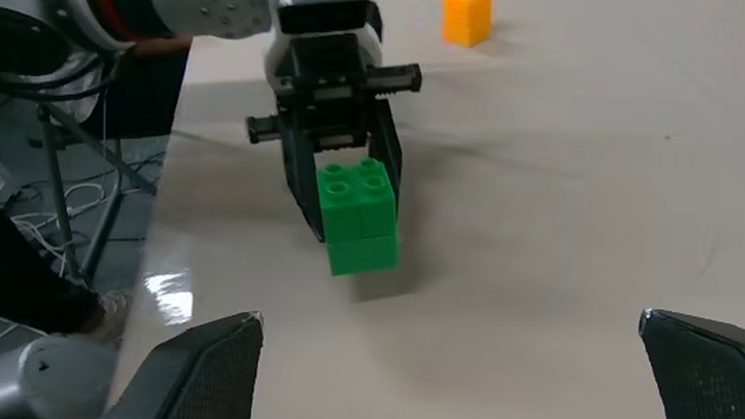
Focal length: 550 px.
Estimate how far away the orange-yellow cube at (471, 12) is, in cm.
45.5
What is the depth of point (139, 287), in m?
0.29
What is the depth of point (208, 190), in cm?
33.8
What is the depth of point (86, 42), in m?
0.32
